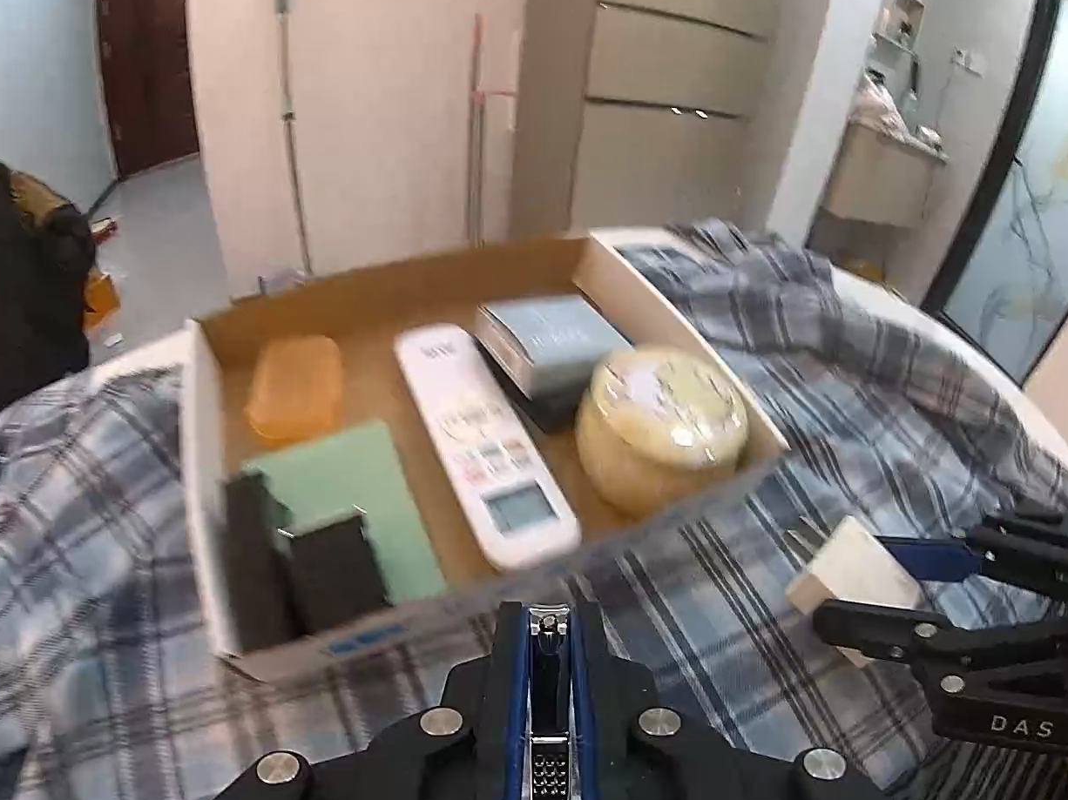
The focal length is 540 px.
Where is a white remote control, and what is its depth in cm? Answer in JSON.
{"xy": [483, 449], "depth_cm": 22.9}
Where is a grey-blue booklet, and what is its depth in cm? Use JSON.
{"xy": [549, 332], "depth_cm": 24.7}
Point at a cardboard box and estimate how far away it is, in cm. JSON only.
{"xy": [467, 553], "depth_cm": 21.2}
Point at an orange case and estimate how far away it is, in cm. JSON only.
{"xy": [294, 388], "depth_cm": 23.1}
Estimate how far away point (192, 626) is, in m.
0.180
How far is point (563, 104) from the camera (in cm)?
109.9
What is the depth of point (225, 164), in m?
1.120
